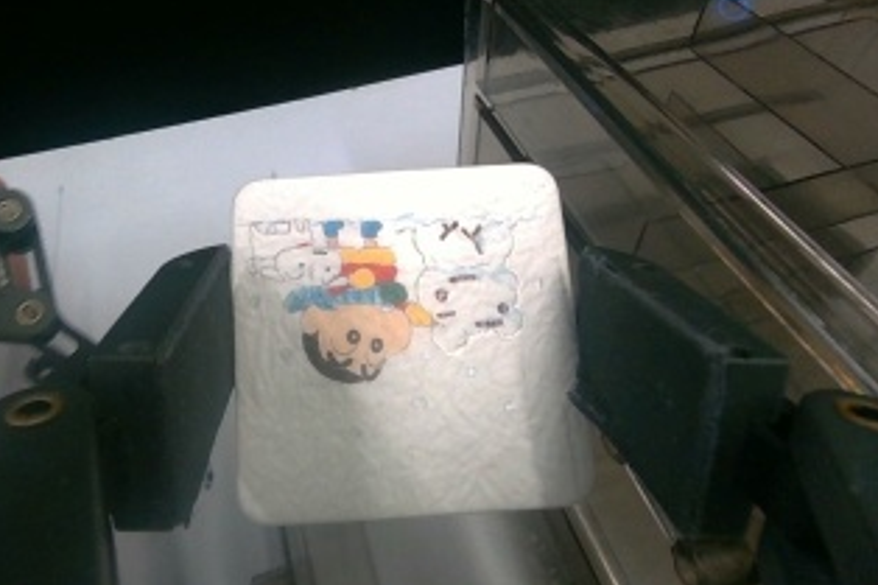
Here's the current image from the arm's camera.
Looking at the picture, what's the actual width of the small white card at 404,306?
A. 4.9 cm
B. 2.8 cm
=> A
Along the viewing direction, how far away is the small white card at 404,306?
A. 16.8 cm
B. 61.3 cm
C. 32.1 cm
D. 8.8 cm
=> D
